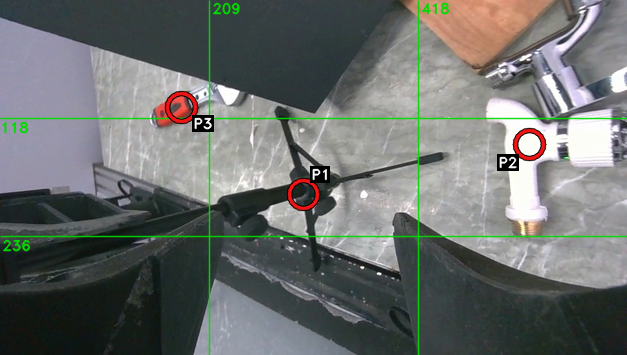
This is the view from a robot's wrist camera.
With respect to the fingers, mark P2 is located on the right.
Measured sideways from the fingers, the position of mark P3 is 20.8 cm left.
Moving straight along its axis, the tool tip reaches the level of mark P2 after 8.6 cm.
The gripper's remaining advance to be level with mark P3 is 31.6 cm.
